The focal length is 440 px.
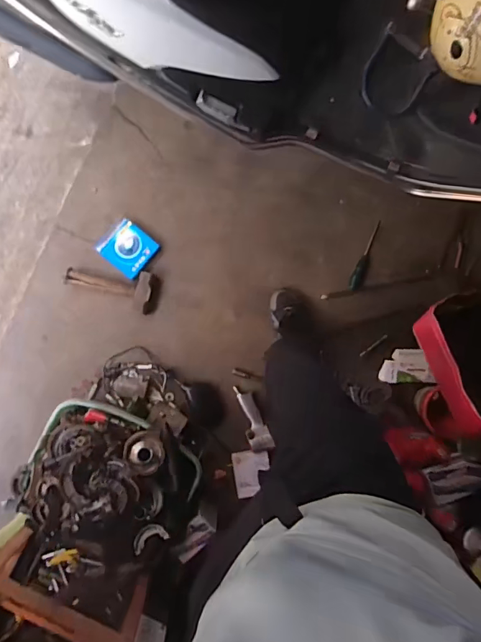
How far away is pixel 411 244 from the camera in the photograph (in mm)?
1445

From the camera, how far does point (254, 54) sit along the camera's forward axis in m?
0.91

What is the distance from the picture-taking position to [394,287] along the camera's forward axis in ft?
4.69

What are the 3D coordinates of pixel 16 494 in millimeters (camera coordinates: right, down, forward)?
(-603, 466, 1193)

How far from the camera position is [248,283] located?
4.621ft

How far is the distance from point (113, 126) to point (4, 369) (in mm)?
843

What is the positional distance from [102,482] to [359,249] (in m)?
1.03

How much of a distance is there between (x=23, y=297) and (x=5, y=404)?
1.135ft

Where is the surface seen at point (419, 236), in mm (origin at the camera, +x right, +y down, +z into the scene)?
(583, -276, 1440)

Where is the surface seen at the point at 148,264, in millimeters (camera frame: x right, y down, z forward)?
(-287, -175, 1378)

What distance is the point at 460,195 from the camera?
3.703 feet

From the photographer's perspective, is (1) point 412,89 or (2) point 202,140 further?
(2) point 202,140

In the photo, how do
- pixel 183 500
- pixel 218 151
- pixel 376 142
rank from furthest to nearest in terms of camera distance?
pixel 218 151, pixel 183 500, pixel 376 142

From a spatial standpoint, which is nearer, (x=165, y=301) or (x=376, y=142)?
(x=376, y=142)

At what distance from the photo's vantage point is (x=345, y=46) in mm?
1072

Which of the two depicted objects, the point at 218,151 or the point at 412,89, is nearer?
the point at 412,89

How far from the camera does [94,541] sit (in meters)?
1.26

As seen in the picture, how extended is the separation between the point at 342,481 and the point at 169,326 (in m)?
0.93

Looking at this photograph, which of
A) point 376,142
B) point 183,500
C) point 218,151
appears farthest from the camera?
point 218,151

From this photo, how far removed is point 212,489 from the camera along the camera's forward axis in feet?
4.59

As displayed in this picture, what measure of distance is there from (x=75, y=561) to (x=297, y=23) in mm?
1442

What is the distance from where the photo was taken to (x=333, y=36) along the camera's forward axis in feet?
3.44

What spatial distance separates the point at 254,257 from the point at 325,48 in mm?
588
